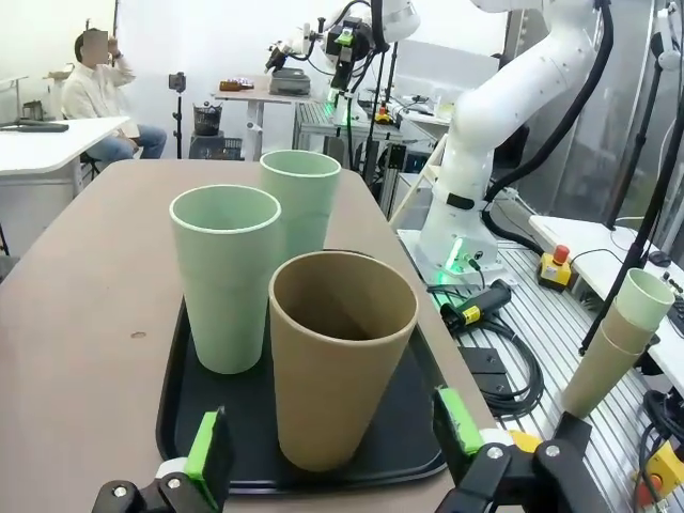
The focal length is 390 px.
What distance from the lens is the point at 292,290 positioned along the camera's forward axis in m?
0.234

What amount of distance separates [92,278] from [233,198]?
0.249 m

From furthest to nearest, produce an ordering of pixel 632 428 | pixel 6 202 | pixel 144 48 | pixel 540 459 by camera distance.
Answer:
pixel 144 48 → pixel 6 202 → pixel 632 428 → pixel 540 459

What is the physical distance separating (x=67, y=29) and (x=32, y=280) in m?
3.661

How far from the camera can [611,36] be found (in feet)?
1.558

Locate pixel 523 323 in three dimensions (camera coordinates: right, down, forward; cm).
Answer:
(36.4, 11.5, 69.0)

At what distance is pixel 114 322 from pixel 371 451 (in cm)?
28.7

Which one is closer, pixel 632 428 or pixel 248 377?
pixel 248 377

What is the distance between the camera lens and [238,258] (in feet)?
0.827

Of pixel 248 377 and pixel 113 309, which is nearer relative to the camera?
pixel 248 377

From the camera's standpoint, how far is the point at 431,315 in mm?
454

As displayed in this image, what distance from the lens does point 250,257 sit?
10.15 inches

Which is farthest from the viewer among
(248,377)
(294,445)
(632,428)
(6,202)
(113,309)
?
(6,202)

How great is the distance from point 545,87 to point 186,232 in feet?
2.161

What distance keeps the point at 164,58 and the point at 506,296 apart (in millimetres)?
2966

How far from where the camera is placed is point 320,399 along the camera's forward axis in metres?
0.204

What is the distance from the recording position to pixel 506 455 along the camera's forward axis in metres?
0.084

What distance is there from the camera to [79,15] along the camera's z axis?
2.426 metres

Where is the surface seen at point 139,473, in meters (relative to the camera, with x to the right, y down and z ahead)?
(-0.147, 0.156, 0.234)

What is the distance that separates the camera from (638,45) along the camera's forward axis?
64.32 inches

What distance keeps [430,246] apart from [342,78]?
38.1cm

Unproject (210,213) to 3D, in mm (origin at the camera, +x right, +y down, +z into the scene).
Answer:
(-104, -42, 307)
